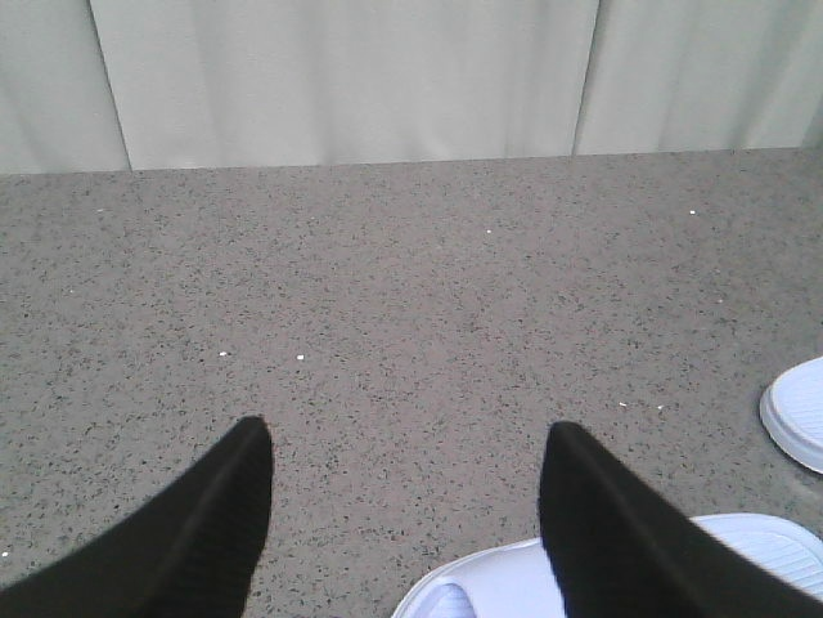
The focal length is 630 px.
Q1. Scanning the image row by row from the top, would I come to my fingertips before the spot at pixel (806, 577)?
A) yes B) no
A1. A)

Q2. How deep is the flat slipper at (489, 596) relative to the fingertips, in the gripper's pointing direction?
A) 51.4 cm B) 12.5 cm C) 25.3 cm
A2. B)

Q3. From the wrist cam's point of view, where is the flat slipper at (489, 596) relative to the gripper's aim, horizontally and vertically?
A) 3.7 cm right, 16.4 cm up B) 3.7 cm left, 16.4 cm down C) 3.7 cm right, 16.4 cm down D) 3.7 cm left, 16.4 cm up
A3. C)

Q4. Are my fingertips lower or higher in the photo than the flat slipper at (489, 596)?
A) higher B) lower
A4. A)

